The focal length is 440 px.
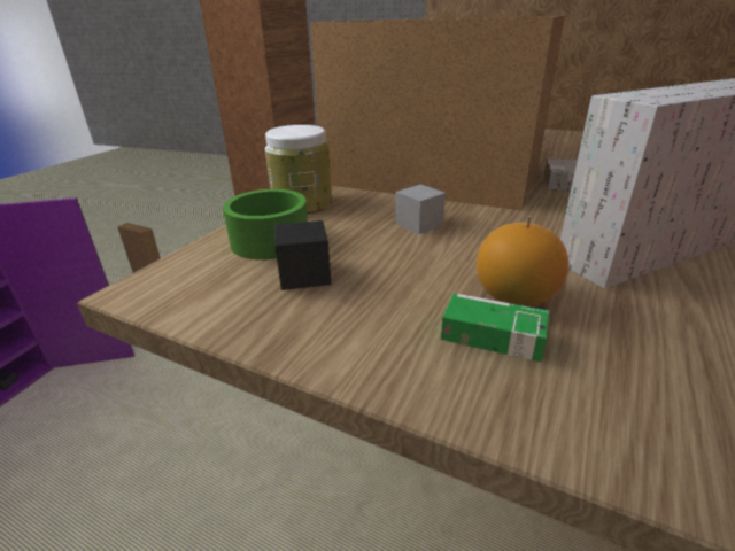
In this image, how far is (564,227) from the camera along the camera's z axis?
0.439 meters

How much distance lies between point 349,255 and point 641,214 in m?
0.278

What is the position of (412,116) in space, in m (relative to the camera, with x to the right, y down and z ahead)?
(0.060, -0.210, 0.584)

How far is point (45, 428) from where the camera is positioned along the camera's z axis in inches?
58.73

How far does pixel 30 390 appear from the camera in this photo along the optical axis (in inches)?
64.88

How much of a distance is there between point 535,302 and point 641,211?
0.126m

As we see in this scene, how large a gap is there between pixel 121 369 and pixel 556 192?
1729mm

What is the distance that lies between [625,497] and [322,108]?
57.0 centimetres

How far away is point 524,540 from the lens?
3.750 ft

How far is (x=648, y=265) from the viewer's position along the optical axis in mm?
430

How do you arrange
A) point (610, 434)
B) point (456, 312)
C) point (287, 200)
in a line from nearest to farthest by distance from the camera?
point (610, 434) < point (456, 312) < point (287, 200)

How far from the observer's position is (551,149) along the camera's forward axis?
0.838 meters

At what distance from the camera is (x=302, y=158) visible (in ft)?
1.786

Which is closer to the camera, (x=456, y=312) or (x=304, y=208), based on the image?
(x=456, y=312)

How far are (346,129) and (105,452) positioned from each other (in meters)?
1.353

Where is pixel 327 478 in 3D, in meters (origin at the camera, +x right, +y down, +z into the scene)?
(-0.117, 0.599, 1.309)

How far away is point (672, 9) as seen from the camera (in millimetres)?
804

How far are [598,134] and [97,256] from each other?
165.7 cm

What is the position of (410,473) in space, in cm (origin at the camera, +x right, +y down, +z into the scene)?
(12.8, 58.9, 131.6)

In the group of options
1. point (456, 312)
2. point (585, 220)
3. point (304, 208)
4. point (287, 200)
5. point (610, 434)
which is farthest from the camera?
point (287, 200)

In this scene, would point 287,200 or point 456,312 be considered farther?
point 287,200

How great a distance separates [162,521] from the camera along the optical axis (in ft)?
3.955

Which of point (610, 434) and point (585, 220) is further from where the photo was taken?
point (585, 220)
